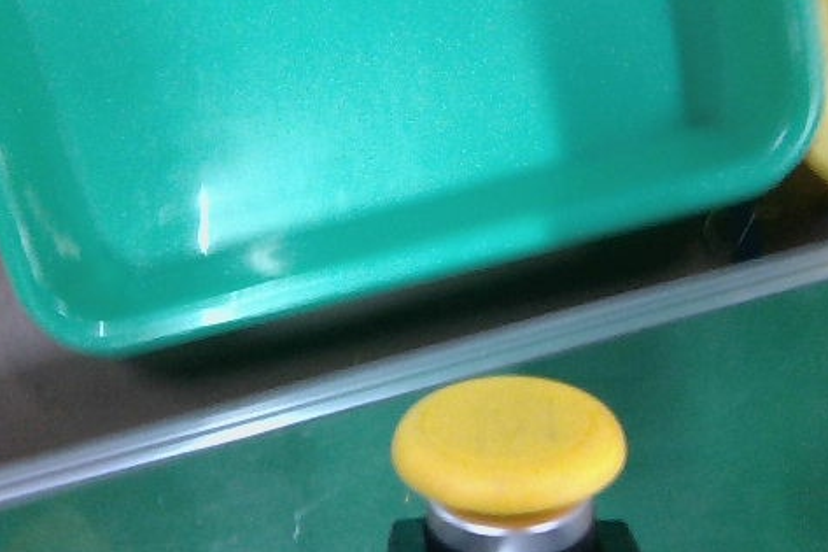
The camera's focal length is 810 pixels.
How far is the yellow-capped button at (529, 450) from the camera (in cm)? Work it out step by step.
Physical span ≈ 4.1 cm
Endpoints: (392, 450), (625, 450)
Span in the image = 625 - 392 = 233 px
Depth = focal length * physical span / span in the image = 810 * 4.1 / 233 = 14.3 cm
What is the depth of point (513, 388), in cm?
15.8
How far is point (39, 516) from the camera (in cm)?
21.9
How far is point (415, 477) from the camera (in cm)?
14.1
